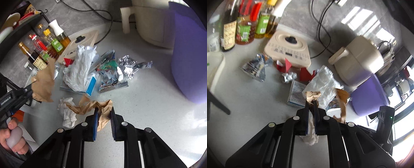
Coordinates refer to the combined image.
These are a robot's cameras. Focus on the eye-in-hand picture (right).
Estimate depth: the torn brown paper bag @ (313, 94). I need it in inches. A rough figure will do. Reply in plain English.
The z-distance from the camera to the torn brown paper bag @ (313, 94) is 6 in.
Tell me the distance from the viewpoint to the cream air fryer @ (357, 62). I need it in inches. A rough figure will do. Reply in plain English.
From where the picture was taken, the cream air fryer @ (357, 62) is about 13 in away.
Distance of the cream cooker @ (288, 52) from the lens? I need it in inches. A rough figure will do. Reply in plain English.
Relative to the camera, the cream cooker @ (288, 52) sits at a depth of 10 in.
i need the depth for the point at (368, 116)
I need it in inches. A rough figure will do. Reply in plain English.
Along the camera's viewing axis, the point at (368, 116) is 15 in out.
